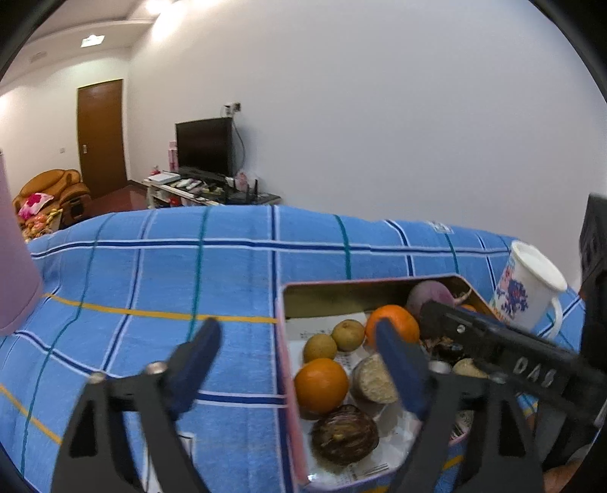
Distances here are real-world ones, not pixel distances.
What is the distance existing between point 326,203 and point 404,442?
4.251 feet

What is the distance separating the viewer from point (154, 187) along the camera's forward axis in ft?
6.203

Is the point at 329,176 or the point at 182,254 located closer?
the point at 182,254

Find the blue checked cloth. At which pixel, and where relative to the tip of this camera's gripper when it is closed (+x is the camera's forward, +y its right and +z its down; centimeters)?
(151, 273), offset (8.1, -15.4, -2.0)

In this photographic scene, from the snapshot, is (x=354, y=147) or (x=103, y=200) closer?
(x=354, y=147)

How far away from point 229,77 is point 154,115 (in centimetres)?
148.3

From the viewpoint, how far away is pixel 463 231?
0.276 m

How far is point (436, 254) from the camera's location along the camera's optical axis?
0.248m

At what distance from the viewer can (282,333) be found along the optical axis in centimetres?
14.0

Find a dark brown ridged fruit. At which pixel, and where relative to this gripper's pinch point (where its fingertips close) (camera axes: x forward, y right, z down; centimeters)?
[344, 434], offset (-2.9, 2.7, 6.4)

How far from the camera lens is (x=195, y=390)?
68 mm

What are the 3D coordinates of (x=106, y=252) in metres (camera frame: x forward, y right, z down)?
(0.208, -0.229, -0.008)

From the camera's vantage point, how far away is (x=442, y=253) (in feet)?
0.820

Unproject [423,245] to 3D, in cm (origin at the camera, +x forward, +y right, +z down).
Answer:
(25.2, 15.3, -1.8)

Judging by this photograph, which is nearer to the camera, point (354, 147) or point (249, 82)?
point (354, 147)

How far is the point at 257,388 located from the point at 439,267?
9.41 inches

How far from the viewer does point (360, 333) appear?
0.569 ft

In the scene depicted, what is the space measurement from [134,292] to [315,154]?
1.235 m

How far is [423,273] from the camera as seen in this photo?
0.786 feet
